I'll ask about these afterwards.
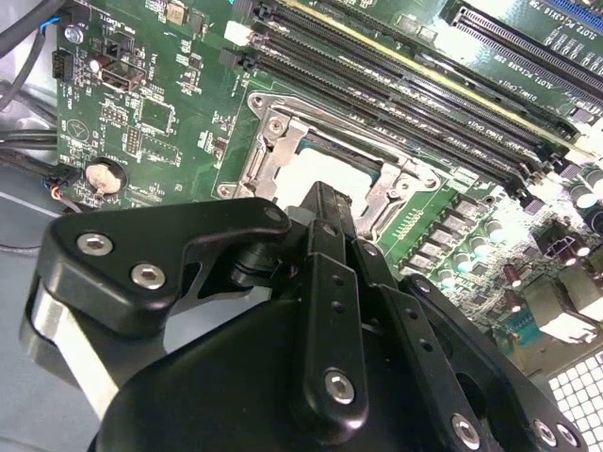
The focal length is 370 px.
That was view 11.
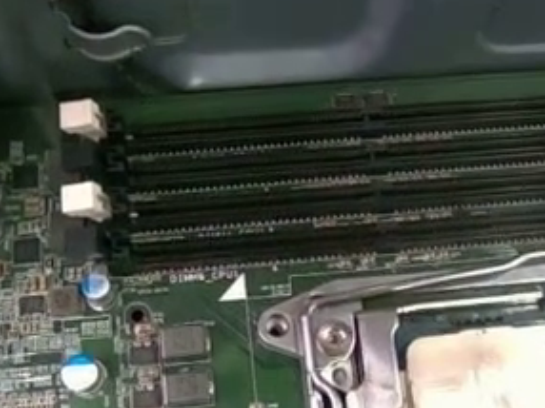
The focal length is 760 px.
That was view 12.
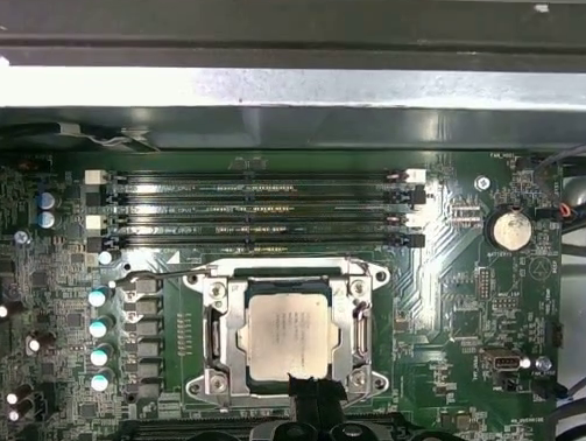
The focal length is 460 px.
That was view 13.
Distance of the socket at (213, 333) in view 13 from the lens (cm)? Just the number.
22.9
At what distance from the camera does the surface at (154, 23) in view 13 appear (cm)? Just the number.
7.7
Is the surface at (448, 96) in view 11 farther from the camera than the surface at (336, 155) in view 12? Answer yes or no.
no
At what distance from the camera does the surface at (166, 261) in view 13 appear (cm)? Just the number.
23.0
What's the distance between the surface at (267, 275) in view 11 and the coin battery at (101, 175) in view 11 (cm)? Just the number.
14.7
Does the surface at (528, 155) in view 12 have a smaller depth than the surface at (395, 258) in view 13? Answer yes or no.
yes
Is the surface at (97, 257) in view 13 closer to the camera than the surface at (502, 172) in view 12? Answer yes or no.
no
